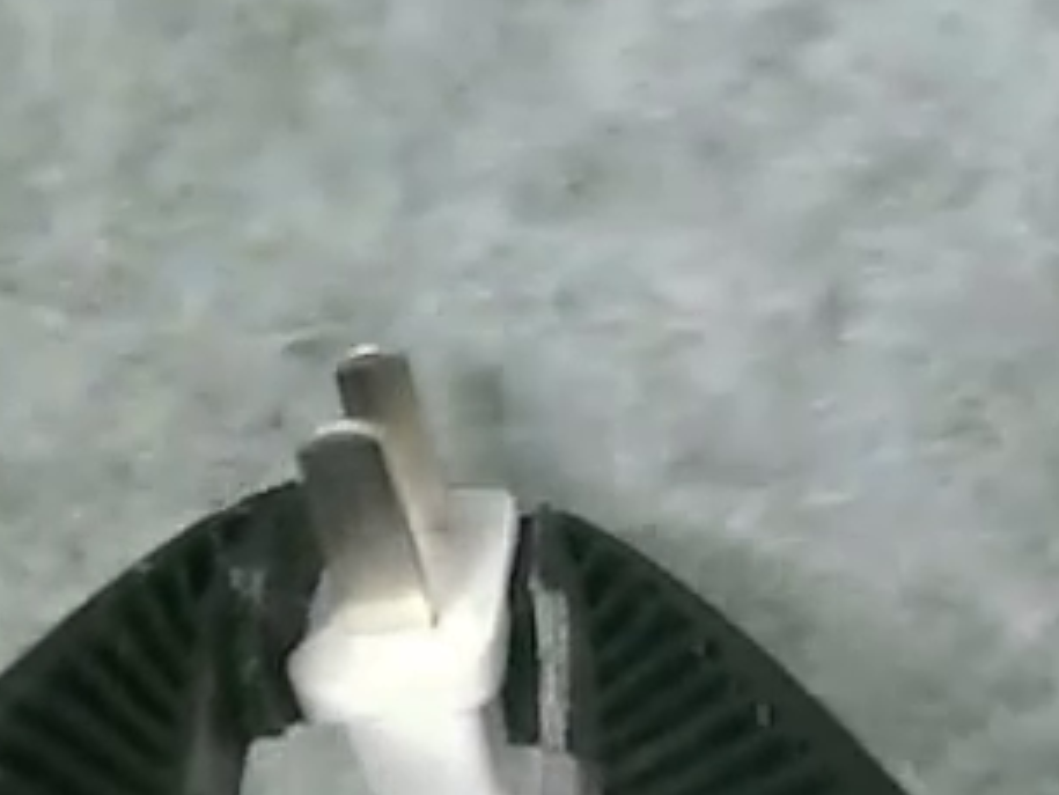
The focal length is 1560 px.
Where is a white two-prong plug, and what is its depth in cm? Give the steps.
Location: (418, 699)
Edges: (300, 702), (506, 673)
Apparent size = √((506 - 300)² + (702 - 673)²) = 208 px
Actual size ≈ 1.5 cm
Distance = focal length · actual size / apparent size = 1560 · 1.5 / 208 = 11.2 cm
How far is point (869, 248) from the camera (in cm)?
12.2
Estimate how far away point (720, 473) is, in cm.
13.2
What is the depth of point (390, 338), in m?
0.134
